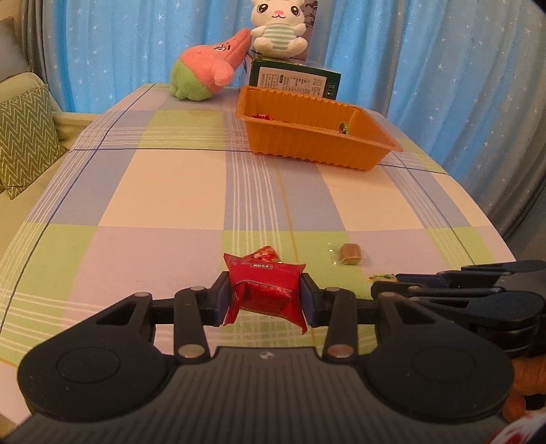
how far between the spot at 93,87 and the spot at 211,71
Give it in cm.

84.7 cm.

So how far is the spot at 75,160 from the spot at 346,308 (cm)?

42.4 cm.

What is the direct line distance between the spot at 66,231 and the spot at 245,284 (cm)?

23.2 cm.

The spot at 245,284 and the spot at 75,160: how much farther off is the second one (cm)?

18.2 cm.

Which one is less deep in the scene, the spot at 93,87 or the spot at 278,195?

The spot at 278,195.

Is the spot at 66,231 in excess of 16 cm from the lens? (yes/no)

Yes.

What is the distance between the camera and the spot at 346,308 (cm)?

8.4 cm.

